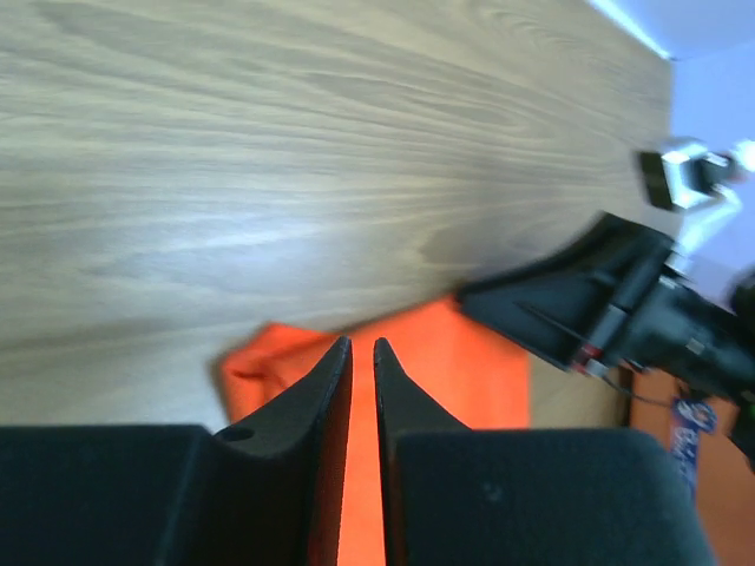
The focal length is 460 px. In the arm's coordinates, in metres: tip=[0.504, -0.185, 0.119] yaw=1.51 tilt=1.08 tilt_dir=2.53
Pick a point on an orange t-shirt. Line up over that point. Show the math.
Orange t-shirt: at (448, 377)
Spot straight below the gripper: (227, 325)
Error right in the image ≈ 0.149 m
Error up in the image ≈ -0.045 m
Image right, in the arm's axes = (cos(yaw), sin(yaw)) = (cos(1.51), sin(1.51)) = (0.061, 0.998)
Image up, in the arm's axes = (-sin(yaw), cos(yaw)) = (-0.998, 0.061)
Move = error right · image right + error up · image up = 0.149 · (0.061, 0.998) + (-0.045) · (-0.998, 0.061) = (0.054, 0.146) m
Target = tip + move = (0.504, -0.185) + (0.054, 0.146) = (0.558, -0.039) m
Length of the move = √(0.054² + 0.146²) = 0.156 m
Lined up already (within 0.02 m)? 0.156 ≥ 0.02, so no
